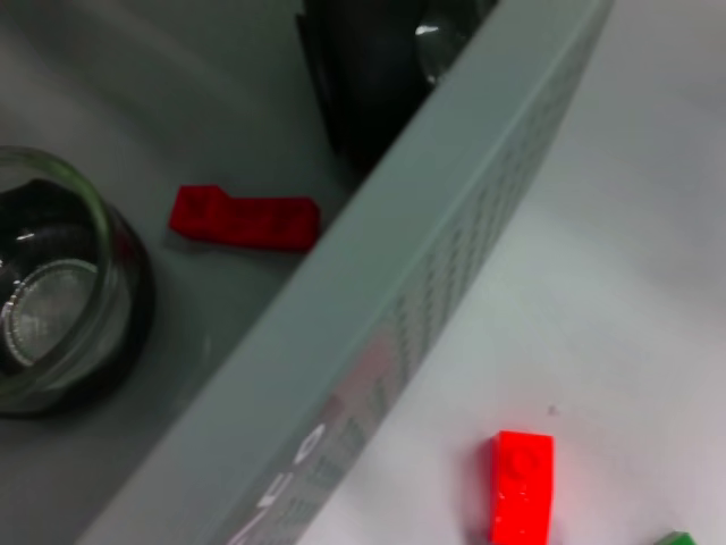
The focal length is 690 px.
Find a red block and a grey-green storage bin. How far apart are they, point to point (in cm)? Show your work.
Red block: at (523, 459), depth: about 19.9 cm
Grey-green storage bin: at (278, 360), depth: about 7.1 cm
Difference across the image: about 7.1 cm
Depth difference = 19.9 - 7.1 = 12.8 cm
Straight-line distance = sqrt(difference across the image^2 + depth difference^2) = sqrt(7.1^2 + 12.8^2) = 14.6 cm
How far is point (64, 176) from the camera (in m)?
0.203
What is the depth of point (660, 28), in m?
0.256
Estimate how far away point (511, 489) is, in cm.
19.8
